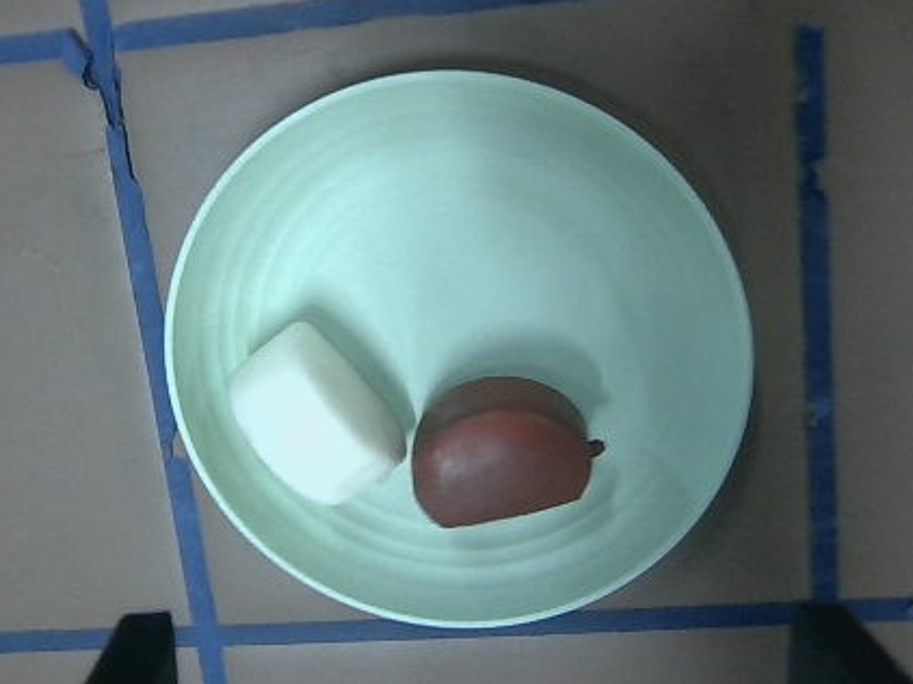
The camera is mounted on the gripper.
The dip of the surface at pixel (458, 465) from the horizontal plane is 3 degrees.
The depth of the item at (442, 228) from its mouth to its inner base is 22 mm.
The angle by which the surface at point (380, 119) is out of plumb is 52 degrees.
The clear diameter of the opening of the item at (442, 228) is 192 mm.
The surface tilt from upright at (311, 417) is 67 degrees.
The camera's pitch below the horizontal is 72 degrees.
